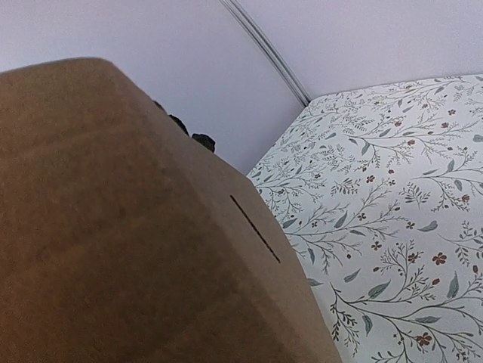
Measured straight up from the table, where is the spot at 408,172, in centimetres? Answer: Its height is 0.0 cm.
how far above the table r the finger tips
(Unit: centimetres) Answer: The tips are 22.4 cm up.
